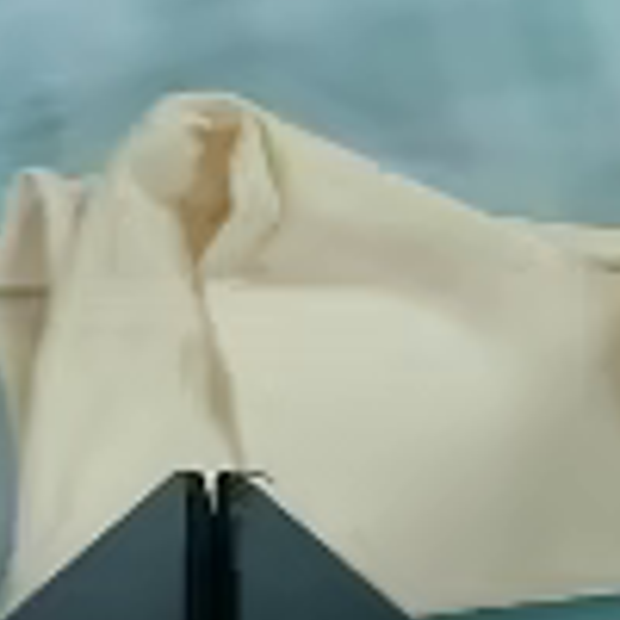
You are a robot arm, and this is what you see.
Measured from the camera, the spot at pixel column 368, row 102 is 54 cm away.
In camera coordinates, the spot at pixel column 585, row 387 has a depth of 56 cm.
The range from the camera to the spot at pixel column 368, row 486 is 51 cm.
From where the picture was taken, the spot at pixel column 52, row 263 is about 47 cm away.
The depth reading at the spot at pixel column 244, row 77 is 51 cm.
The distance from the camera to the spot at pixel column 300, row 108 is 52 cm.
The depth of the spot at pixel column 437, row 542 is 53 cm.
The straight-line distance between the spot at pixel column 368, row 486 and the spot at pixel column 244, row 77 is 15 cm.
